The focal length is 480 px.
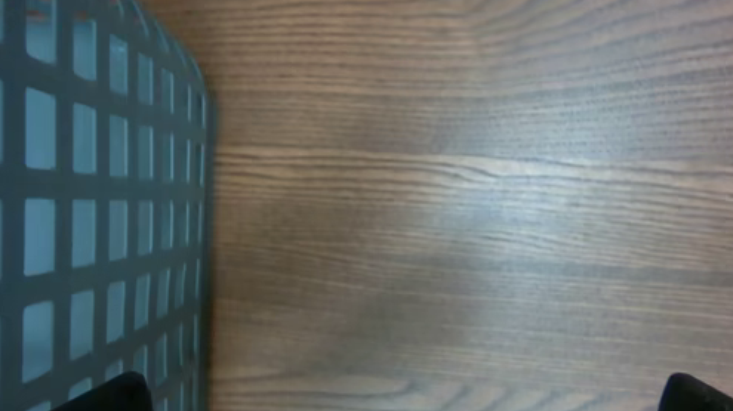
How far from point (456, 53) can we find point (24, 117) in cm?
25.7

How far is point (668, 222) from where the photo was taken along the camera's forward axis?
1.040 feet

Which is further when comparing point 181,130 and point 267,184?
point 267,184

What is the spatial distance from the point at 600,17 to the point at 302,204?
0.246 metres

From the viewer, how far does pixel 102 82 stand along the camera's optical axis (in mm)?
225

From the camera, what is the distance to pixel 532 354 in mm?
330

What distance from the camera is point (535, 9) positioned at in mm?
332

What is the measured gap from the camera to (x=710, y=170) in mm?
313

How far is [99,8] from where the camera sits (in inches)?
8.72

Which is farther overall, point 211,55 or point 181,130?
point 211,55

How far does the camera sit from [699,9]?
0.316m

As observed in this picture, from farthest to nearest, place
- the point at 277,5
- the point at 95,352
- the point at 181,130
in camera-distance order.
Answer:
the point at 277,5, the point at 181,130, the point at 95,352

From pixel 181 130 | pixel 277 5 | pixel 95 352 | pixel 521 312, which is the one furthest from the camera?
pixel 277 5

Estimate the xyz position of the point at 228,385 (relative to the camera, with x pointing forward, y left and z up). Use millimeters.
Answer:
(366, 105, -137)

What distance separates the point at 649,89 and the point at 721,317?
0.165 meters

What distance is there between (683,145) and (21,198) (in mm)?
368

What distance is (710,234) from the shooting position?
31.3 centimetres

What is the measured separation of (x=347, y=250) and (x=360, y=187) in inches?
1.86

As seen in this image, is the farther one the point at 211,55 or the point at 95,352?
the point at 211,55

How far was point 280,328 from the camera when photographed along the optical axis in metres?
0.359

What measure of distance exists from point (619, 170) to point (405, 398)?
222mm

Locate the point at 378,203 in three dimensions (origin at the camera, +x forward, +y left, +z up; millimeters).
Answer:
(348, -9, 1)

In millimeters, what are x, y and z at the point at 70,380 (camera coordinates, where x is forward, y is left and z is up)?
(202, 122, -73)
